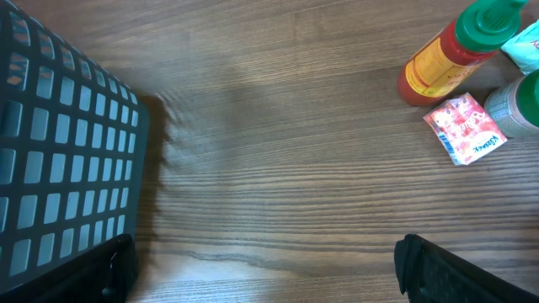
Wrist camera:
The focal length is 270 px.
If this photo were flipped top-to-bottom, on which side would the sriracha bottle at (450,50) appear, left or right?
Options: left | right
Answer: right
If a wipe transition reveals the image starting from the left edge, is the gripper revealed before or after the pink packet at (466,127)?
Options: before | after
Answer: before
